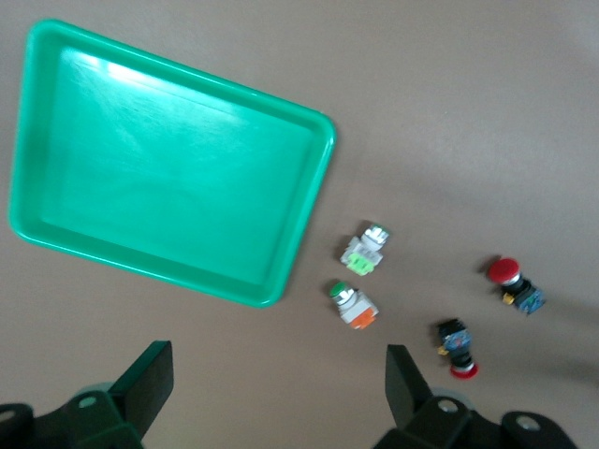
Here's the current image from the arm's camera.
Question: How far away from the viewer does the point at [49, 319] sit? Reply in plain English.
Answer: The distance from the camera to the point at [49, 319] is 19.2 inches.

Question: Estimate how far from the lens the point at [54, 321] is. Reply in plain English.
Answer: The estimated depth of the point at [54, 321] from the camera is 19.2 inches.

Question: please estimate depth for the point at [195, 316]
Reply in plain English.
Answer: The z-distance from the camera to the point at [195, 316] is 19.5 inches.

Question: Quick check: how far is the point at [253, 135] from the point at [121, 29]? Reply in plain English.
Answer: The vector from the point at [253, 135] to the point at [121, 29] has a length of 7.0 inches.

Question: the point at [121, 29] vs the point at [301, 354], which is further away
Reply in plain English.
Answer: Of the point at [121, 29] and the point at [301, 354], the camera is farther from the point at [301, 354].

